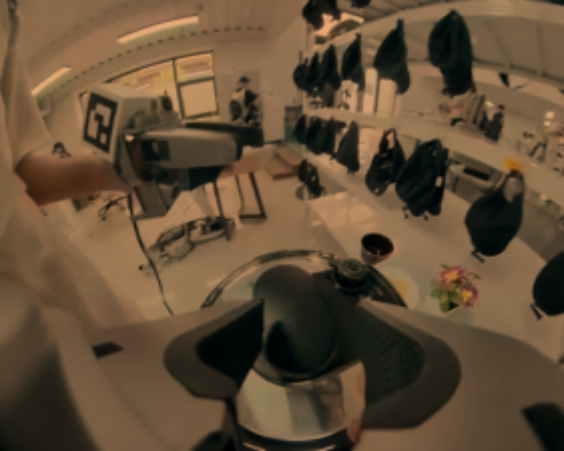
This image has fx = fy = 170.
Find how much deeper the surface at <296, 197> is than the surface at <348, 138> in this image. ~1.44m
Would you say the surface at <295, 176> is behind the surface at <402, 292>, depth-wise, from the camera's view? Yes
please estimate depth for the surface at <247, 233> ~1.72m
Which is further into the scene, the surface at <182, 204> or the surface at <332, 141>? The surface at <182, 204>
